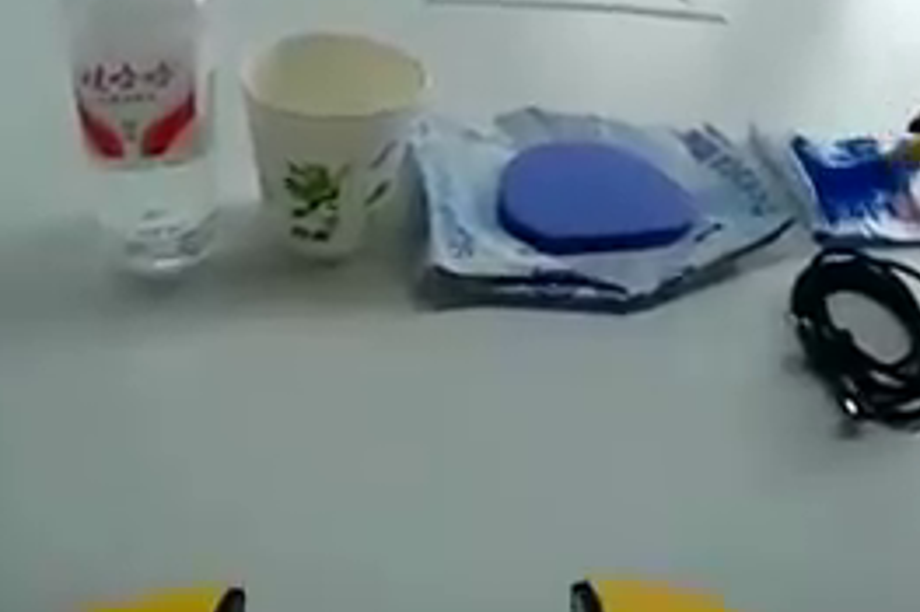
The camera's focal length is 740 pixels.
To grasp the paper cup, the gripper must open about 6.0 centimeters.
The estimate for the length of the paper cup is 9.7 centimeters.
